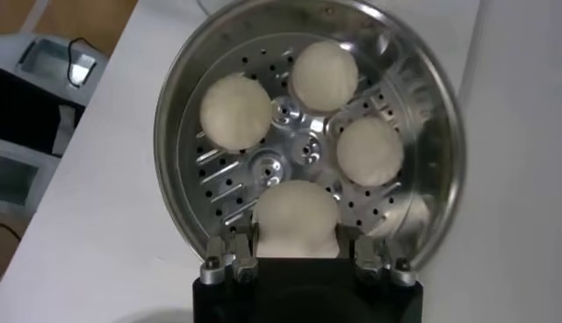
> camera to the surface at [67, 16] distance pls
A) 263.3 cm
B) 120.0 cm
B)
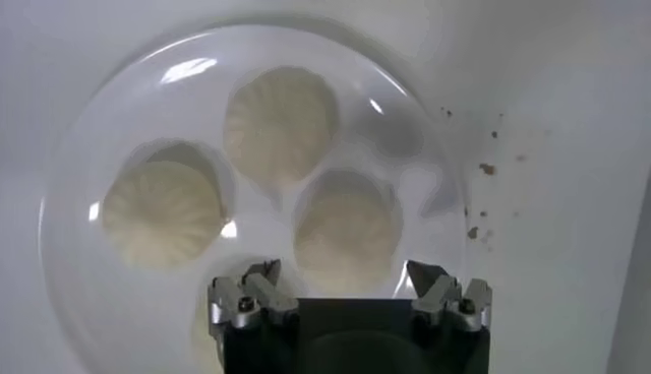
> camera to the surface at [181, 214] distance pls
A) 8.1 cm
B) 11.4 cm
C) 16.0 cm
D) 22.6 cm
D)
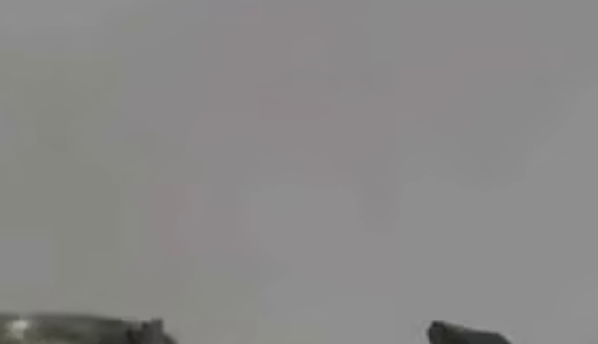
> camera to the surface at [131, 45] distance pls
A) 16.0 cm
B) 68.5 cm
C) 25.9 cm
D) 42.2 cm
B)
